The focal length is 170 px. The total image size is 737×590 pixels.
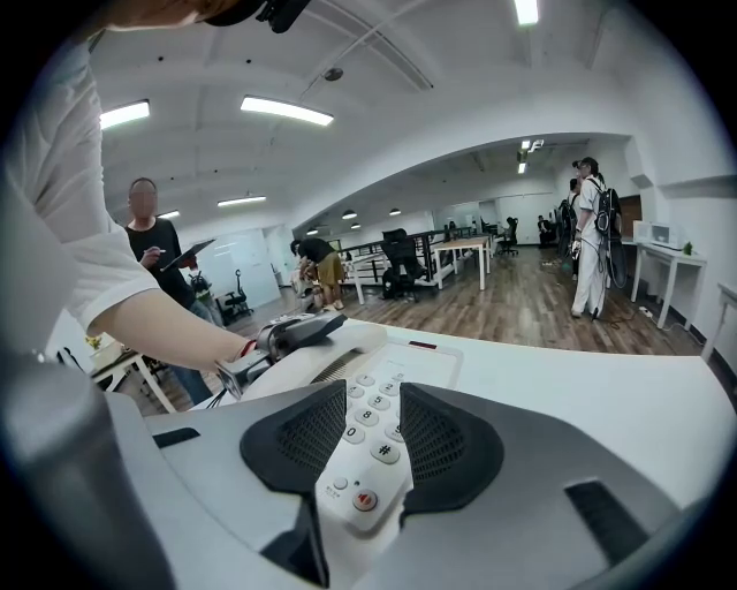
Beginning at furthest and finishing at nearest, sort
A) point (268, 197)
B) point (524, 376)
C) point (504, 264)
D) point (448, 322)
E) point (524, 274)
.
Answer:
1. point (268, 197)
2. point (504, 264)
3. point (524, 274)
4. point (448, 322)
5. point (524, 376)

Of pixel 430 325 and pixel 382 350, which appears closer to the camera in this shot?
pixel 382 350

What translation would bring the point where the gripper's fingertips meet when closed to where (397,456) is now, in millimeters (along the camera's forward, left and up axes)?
(13, -32, -89)

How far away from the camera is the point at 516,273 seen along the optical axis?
2605 mm

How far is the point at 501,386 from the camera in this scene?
7.74 inches

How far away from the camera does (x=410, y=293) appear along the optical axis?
2.877m

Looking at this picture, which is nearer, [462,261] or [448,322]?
[448,322]

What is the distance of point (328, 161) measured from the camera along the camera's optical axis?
127.00 inches

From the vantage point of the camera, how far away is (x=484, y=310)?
1.790 meters

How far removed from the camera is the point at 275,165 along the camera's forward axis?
3352 millimetres

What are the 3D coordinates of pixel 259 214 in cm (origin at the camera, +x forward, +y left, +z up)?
(427.3, 319.4, 234.9)

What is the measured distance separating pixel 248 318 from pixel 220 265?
176.9 centimetres

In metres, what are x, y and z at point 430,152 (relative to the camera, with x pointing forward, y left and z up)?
(2.088, -0.897, 2.143)

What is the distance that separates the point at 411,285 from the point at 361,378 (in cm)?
247.9

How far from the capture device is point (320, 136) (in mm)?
2747

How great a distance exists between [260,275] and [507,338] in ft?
18.255

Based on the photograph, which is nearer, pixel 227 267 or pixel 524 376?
pixel 524 376

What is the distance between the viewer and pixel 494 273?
2.884 metres

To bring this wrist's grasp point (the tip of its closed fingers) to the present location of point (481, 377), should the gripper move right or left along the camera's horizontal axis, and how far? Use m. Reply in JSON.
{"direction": "right", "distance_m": 0.178}

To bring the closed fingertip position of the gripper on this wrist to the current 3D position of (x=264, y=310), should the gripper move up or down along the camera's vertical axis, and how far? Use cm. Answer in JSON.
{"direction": "down", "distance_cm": 31.0}

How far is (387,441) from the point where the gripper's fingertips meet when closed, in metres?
0.086

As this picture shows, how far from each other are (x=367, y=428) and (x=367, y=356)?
0.090 metres

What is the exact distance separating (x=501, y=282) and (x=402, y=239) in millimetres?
1791

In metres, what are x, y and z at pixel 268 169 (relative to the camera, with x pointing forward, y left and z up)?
(3.450, 2.550, 3.180)

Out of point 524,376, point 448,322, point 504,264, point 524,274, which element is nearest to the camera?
point 524,376

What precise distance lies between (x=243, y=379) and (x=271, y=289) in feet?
17.806

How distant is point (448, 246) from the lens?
2509 millimetres
